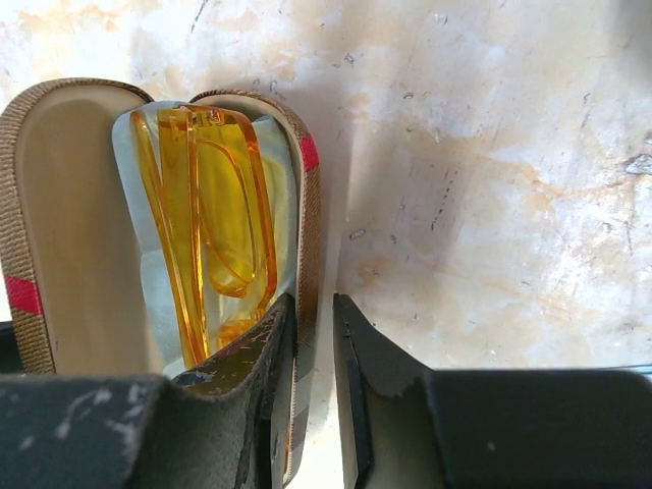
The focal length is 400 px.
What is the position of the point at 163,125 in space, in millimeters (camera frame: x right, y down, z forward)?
(-47, -35, 114)

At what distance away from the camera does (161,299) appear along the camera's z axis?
135 millimetres

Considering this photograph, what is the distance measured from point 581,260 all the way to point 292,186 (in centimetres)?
9.1

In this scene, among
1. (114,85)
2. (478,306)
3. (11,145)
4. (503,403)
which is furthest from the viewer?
(478,306)

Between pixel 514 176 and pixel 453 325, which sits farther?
pixel 453 325

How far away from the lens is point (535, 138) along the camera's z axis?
0.115 metres

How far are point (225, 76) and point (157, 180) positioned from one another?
0.162 ft

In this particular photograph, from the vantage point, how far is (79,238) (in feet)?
0.374

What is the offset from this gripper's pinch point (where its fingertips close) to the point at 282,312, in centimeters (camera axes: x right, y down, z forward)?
(-0.9, -0.1, -2.8)

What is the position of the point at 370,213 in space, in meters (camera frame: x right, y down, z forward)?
(0.016, -0.012, 0.140)

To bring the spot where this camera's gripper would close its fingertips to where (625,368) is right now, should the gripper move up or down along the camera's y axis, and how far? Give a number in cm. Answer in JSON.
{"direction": "down", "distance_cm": 1.9}

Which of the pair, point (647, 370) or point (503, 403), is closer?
point (503, 403)

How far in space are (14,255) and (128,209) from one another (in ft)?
0.121

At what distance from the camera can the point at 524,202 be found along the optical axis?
0.122m

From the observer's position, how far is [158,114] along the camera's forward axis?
11.4 cm

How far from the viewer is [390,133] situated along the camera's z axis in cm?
12.9

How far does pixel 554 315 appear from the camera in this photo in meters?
0.130

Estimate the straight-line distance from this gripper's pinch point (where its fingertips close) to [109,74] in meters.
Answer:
0.123

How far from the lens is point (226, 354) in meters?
0.089

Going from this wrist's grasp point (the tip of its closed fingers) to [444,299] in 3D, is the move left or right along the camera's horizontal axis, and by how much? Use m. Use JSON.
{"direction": "right", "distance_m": 0.046}

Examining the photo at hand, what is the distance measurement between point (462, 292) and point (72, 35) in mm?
182

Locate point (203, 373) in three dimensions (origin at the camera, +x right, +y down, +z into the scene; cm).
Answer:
(-2.3, 2.4, 7.6)

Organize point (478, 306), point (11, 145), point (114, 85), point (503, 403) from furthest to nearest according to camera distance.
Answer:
point (478, 306) → point (114, 85) → point (11, 145) → point (503, 403)

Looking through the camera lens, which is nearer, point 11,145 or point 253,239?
point 11,145

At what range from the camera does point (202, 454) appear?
0.046m

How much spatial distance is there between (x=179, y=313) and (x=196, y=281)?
13 mm

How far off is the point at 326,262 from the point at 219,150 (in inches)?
2.33
